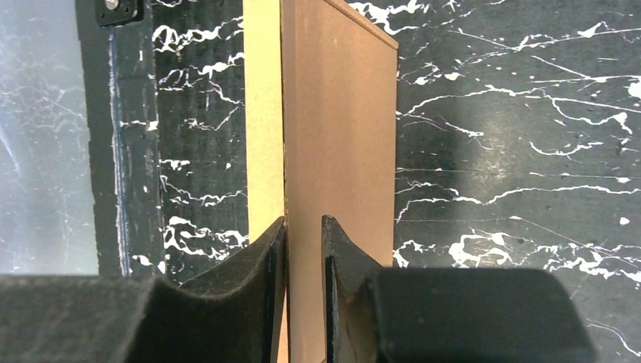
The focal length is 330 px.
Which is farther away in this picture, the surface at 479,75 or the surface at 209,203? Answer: The surface at 209,203.
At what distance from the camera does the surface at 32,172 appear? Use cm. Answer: 47.0 cm.
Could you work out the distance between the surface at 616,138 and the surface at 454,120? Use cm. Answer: 9.8 cm.
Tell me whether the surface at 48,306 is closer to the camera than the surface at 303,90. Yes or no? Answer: Yes.
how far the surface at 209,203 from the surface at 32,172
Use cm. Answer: 32.9 cm.
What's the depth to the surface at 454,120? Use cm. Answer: 24.3 cm.
